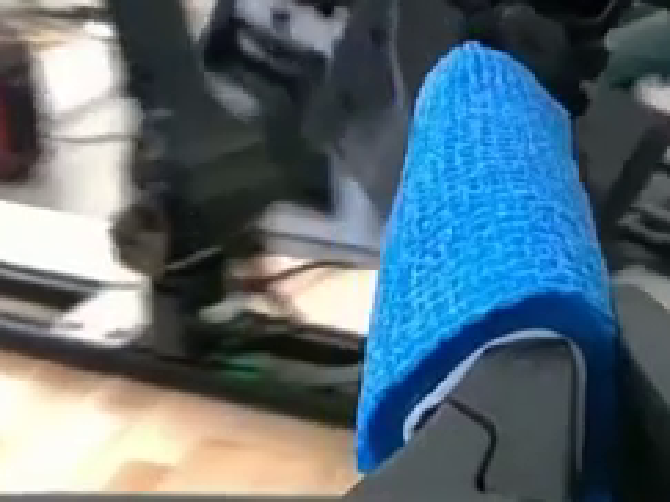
Between the point at (37, 211) and the point at (497, 428), the nearer to the camera turns out to be the point at (497, 428).
Of the pair the point at (260, 17) and the point at (42, 348), the one farther out is the point at (42, 348).
The camera sees the point at (9, 62) at a depth of 270.1cm.
The point at (266, 197) sits 57.0cm from the camera.
Relative to the camera, the point at (31, 379) sits at a depth of 62.9cm.
